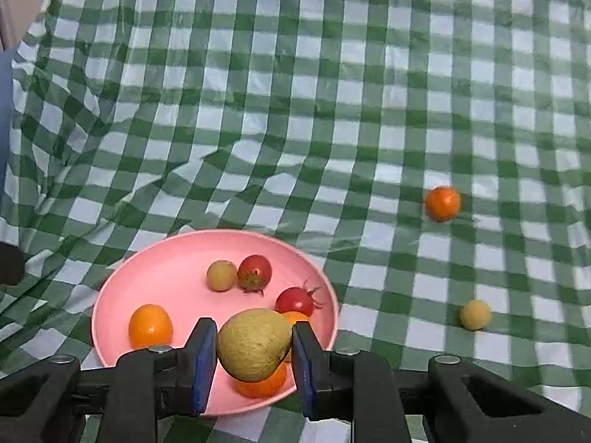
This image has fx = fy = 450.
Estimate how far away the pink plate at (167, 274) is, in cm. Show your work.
Actual size: about 19.7 cm
Opposite edges: (95, 303), (330, 285)
Size in the image = sqrt((330 - 95)^2 + (303 - 285)^2) = 236 px
Depth = focal length * actual size / size in the image = 450 * 19.7 / 236 = 37.6 cm
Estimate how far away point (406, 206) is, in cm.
48.9
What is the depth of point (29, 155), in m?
0.450
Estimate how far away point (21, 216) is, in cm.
41.5
